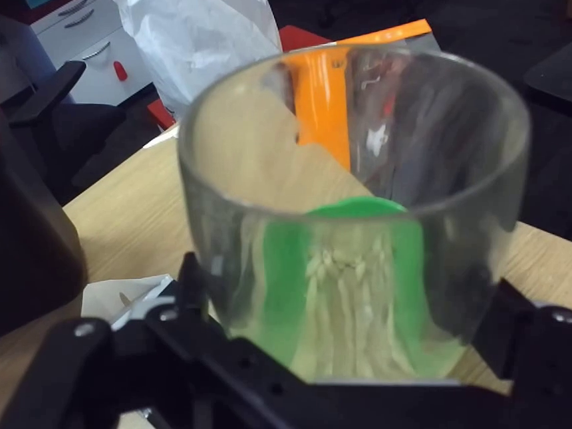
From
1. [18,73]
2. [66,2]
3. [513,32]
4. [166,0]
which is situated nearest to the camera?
[166,0]

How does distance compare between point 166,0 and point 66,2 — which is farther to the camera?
point 66,2

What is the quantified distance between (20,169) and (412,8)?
91.08 inches

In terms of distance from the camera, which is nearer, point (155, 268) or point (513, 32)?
point (155, 268)

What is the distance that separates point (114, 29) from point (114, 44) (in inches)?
2.47

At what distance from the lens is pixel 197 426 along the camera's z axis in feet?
0.324

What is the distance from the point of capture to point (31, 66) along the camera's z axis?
2.119 metres

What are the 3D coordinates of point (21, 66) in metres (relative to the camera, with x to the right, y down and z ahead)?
(-1.249, -0.699, 2.207)

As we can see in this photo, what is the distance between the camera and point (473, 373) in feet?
1.016

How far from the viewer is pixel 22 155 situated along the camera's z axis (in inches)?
15.50

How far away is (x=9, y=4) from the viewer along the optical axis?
186.3cm

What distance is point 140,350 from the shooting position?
0.108 meters

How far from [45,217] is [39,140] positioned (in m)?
0.877

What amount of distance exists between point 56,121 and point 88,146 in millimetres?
161

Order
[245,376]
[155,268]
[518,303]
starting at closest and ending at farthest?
[245,376], [518,303], [155,268]

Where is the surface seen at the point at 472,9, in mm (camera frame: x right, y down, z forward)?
(808, -895, 2209)

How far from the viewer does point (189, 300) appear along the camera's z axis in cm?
12.2

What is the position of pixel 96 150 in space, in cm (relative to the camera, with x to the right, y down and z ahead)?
(-54.1, -18.2, 134.9)

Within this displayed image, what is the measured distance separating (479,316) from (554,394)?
52 mm

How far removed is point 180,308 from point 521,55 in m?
2.097

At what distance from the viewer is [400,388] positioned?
0.321 ft

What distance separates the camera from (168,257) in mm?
453

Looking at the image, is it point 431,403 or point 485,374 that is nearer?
point 431,403
